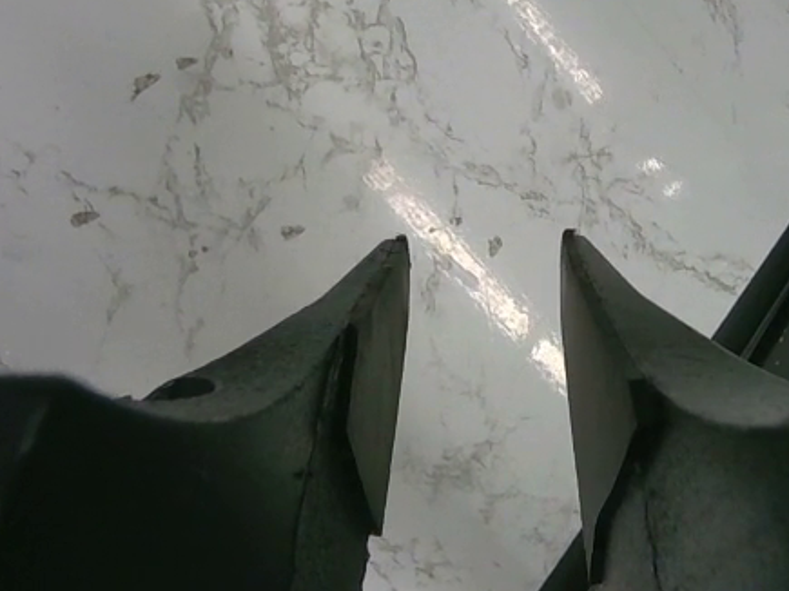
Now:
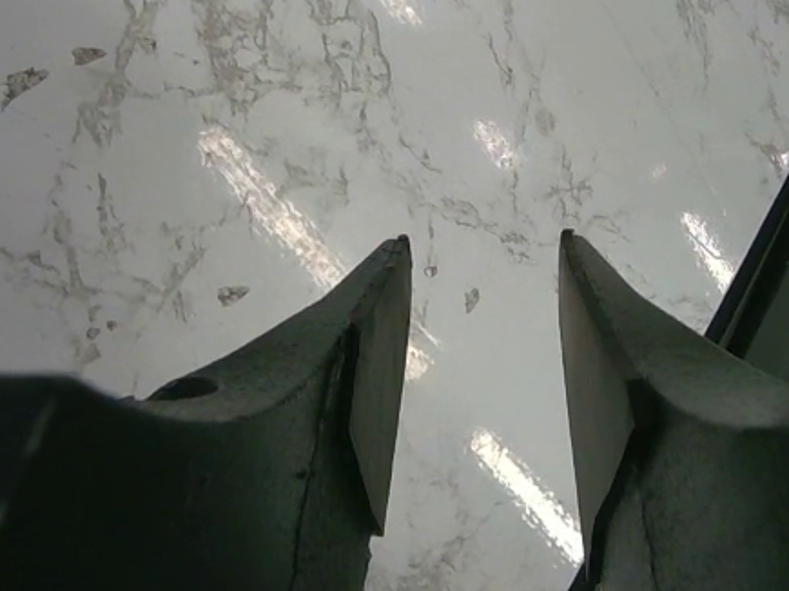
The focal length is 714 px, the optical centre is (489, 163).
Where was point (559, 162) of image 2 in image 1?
[577, 132]
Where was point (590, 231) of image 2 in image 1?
[612, 192]
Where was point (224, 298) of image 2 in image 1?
[285, 234]
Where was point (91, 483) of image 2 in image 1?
on the gripper
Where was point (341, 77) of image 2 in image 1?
[375, 69]
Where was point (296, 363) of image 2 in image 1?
on the gripper
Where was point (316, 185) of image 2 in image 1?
[356, 152]
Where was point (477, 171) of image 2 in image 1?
[497, 140]
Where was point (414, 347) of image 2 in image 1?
[442, 280]
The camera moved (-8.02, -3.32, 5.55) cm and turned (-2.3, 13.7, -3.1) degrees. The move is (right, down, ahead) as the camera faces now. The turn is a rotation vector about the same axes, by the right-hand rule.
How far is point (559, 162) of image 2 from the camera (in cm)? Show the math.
Same point in image 1: (577, 132)
Lens distortion: small
With the camera's turn undone = (577, 132) rotated by (2.3, -13.7, 3.1) degrees = (408, 103)
Parallax in x = 408 − 559 = -151 px
Pixels from centre = 408 − 489 = -81 px
Depth = (focal length × move right − pixels from centre × move ahead) ÷ parallax = (714 × (-8.02) − (-81) × 5.55) ÷ (-151) = (-5726.28 − (-449.55)) ÷ (-151) = -5276.73 ÷ (-151) = 34.9 cm
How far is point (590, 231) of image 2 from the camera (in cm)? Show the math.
Same point in image 1: (612, 192)
Lens distortion: small
With the camera's turn undone = (612, 192) rotated by (2.3, -13.7, 3.1) degrees = (439, 165)
Parallax in x = 439 − 590 = -151 px
Pixels from centre = 439 − 489 = -50 px
Depth = (focal length × move right − pixels from centre × move ahead) ÷ parallax = (714 × (-8.02) − (-50) × 5.55) ÷ (-151) = (-5726.28 − (-277.5)) ÷ (-151) = -5448.78 ÷ (-151) = 36.1 cm
